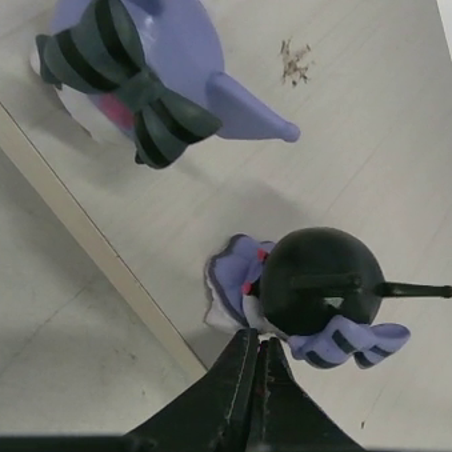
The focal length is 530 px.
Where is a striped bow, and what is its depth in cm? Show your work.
Position in the image: (96, 56)
Edges: (72, 27), (178, 157)
Apparent span = √((178 - 72)² + (157 - 27)²) = 168 px
True span ≈ 2.7 cm
Depth = focal length · true span / apparent span = 530 · 2.7 / 168 = 8.5 cm
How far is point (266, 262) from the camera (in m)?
0.14
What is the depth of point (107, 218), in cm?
12.7
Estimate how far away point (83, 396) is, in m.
0.20
